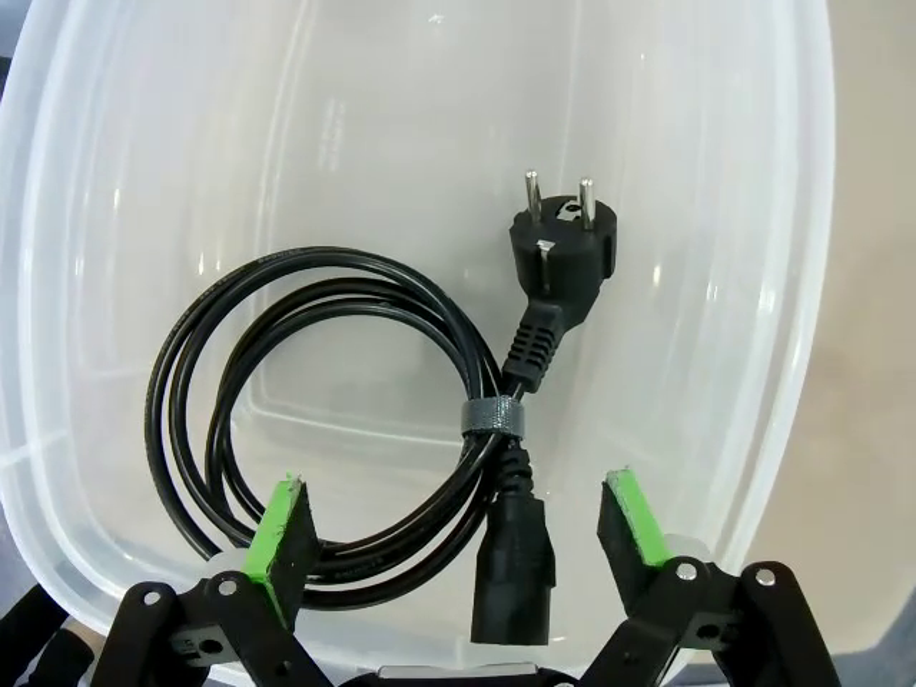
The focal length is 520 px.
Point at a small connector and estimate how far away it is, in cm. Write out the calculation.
Position in the image: (517, 566)
Edge pixels: (481, 544), (551, 550)
Size in pixels = sqrt((551 - 481)^2 + (550 - 544)^2) = 70 px
True size ≈ 1.9 cm
Depth = focal length * true size / size in pixels = 520 * 1.9 / 70 = 14.1 cm
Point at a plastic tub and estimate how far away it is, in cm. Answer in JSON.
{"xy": [186, 139], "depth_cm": 19.8}
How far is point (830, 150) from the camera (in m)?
0.205
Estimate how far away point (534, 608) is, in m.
0.128
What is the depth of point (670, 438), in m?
0.230
